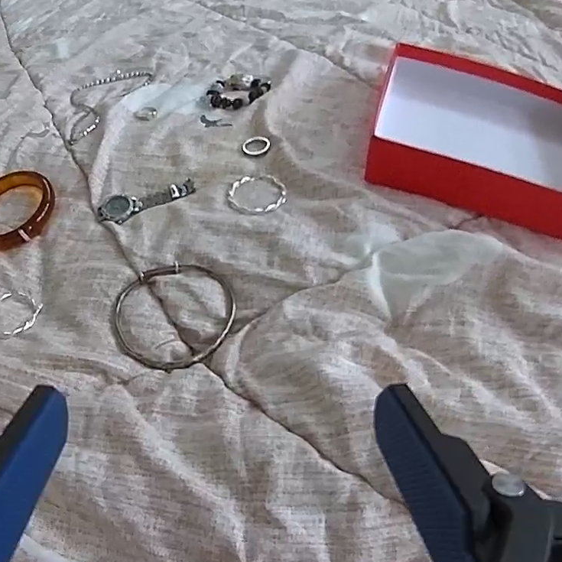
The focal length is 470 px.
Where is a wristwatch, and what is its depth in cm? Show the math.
Position in the image: (119, 208)
Edge pixels: (98, 214), (193, 193)
Apparent span = √((193 − 98)² + (214 − 193)²) = 97 px
Physical span ≈ 6.9 cm
Depth = focal length × physical span ÷ apparent span = 470 × 6.9 ÷ 97 = 33.4 cm
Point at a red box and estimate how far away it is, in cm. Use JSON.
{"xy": [463, 132], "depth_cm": 36.2}
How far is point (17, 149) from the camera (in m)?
0.38
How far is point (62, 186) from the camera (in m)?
0.35
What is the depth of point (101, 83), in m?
0.47
